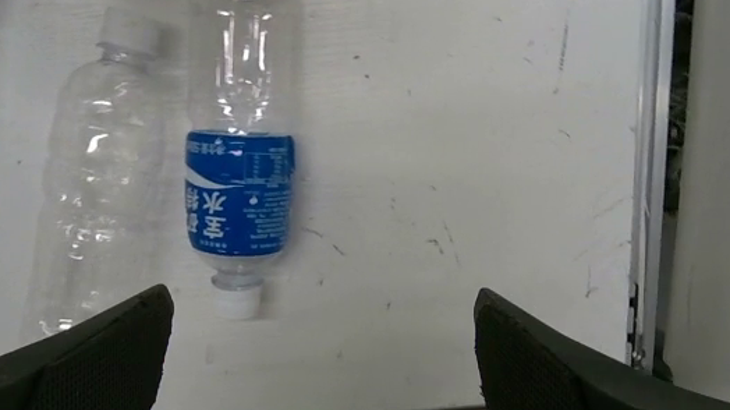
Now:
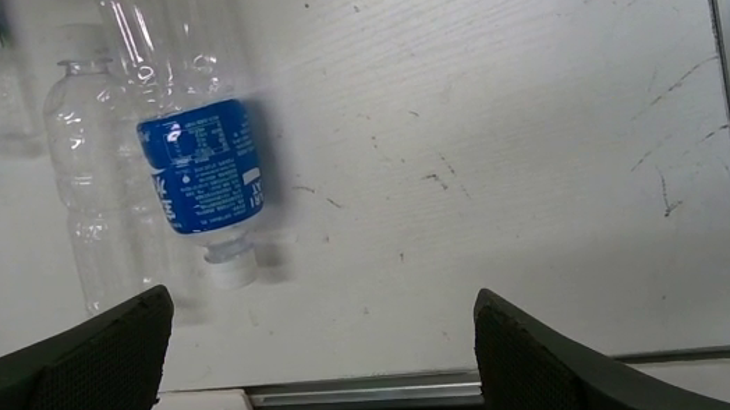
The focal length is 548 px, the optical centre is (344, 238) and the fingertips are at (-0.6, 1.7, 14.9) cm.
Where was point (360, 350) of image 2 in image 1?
[321, 393]
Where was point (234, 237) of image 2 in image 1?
[249, 267]
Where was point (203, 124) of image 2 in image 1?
[281, 153]
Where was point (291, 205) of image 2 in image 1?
[296, 245]
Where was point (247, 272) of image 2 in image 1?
[256, 304]
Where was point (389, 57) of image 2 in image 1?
[425, 139]
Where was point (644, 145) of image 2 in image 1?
[584, 245]
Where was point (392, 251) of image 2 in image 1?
[380, 301]
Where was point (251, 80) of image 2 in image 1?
[294, 122]
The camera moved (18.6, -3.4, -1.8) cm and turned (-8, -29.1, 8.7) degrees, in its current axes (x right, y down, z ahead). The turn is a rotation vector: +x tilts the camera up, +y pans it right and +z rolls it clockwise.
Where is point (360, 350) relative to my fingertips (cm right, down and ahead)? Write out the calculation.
Match in image 1: (321, 393)
Lens distortion: small
Without the rotation = (321, 393) rotated by (8, 29.1, -8.7) degrees = (636, 305)
Parallax in x = 636 - 360 = 276 px
Pixels from centre = 636 - 344 = 292 px
Depth = (focal length * move right - pixels from centre * move ahead) / parallax = (548 * 18.6 - 292 * (-1.8)) / 276 = (10192.8 - (-525.6)) / 276 = 10718.4 / 276 = 38.8 cm
Right of the camera = (x - centre x) * depth / focal length = (360 - 344) * 38.8 / 548 = 1.1 cm
Down from the camera = (y - centre y) * depth / focal length = (350 - 238) * 38.8 / 548 = 7.9 cm
Offset = (right, down, depth) - fingertips = (1.1, 7.9, 38.8) - (-0.6, 1.7, 14.9) = (1.7, 6.2, 23.9) cm
Would the fingertips close on that exact spot? no
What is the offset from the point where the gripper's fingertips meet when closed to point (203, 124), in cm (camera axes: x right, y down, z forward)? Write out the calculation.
Match in image 1: (281, 153)
Lens distortion: small
Without the rotation = (281, 153) rotated by (8, 29.1, -8.7) degrees = (553, 51)
Parallax in x = 553 - 203 = 350 px
Pixels from centre = 553 - 344 = 209 px
Depth = (focal length * move right - pixels from centre * move ahead) / parallax = (548 * 18.6 - 209 * (-1.8)) / 350 = (10192.8 - (-376.2)) / 350 = 10569 / 350 = 30.2 cm
Right of the camera = (x - centre x) * depth / focal length = (203 - 344) * 30.2 / 548 = -7.8 cm
Down from the camera = (y - centre y) * depth / focal length = (124 - 238) * 30.2 / 548 = -6.3 cm
Offset = (right, down, depth) - fingertips = (-7.8, -6.3, 30.2) - (-0.6, 1.7, 14.9) = (-7.2, -8.0, 15.3) cm
Would the fingertips close on that exact spot? no
